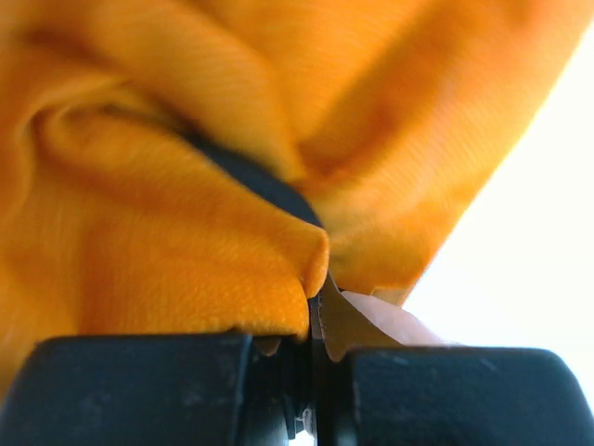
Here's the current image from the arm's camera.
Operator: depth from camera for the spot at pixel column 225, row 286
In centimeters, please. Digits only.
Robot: 8.3
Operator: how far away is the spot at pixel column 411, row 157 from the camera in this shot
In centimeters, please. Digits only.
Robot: 11.9
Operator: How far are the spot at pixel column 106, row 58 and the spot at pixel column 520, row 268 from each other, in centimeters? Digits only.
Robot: 18.1
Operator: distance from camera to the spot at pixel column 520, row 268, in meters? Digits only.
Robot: 0.168
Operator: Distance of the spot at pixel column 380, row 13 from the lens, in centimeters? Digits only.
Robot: 10.1
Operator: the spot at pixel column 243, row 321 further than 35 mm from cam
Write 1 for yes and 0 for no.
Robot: 1
